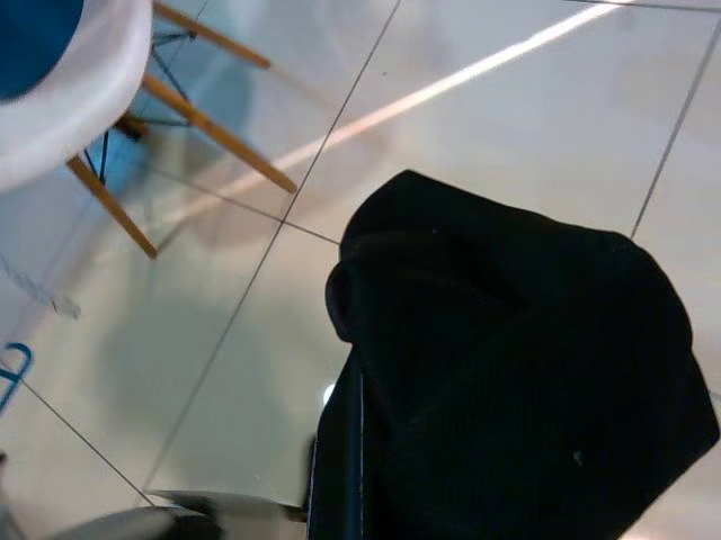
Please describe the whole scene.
A large piece of black fabric fills much of the lower right of the view, above a shiny, pale tiled floor. A white chair with wooden legs and a blue seat area stands at the upper left, and part of a blue hook-shaped object shows at the left edge. A bright streak of light crosses the floor.
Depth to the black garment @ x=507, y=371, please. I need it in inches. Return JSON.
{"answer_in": 2.7}
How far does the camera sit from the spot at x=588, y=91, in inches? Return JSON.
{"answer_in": 32.0}
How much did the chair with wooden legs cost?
Can't tell from the photo
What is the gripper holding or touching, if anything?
Apparently a piece of black fabric
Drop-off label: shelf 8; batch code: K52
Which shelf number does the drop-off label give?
The label gives shelf 8.
